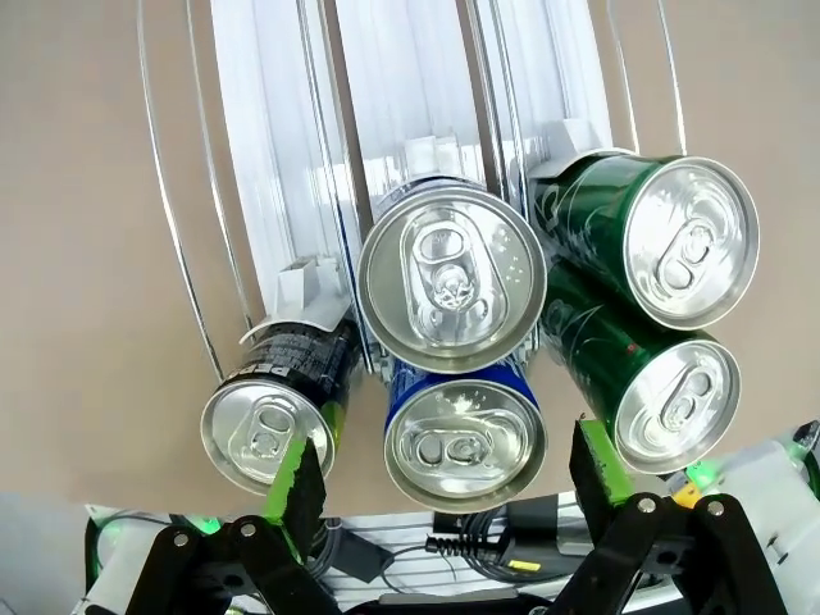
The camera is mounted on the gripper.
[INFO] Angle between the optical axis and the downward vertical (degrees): 19
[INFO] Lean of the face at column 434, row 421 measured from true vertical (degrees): 87
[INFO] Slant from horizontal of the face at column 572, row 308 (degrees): 87
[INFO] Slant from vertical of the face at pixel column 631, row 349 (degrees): 2
